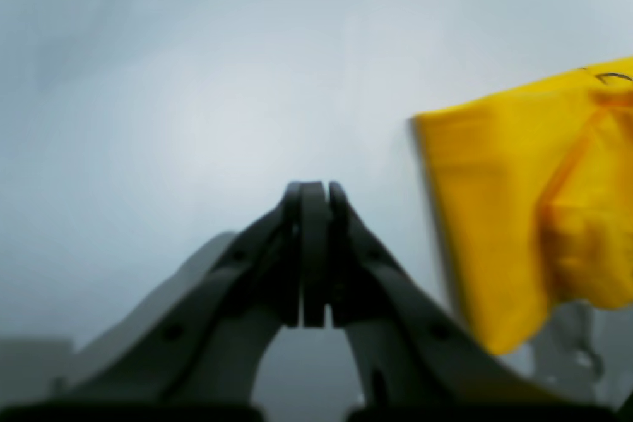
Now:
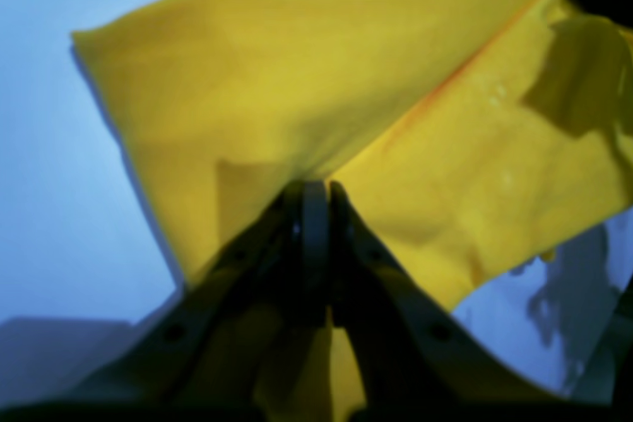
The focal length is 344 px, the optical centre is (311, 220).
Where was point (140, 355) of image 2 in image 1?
on the gripper
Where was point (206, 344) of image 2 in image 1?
on the gripper
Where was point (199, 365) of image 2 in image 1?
on the gripper
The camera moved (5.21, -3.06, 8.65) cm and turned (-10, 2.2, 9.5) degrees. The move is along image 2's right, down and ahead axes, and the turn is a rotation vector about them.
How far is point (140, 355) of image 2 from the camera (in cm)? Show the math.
Match in image 1: it moves with the camera, so can't triangulate
Depth by eye ≈ 5.9 cm
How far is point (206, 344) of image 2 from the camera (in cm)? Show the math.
Match in image 1: it moves with the camera, so can't triangulate
Depth by eye ≈ 6.5 cm
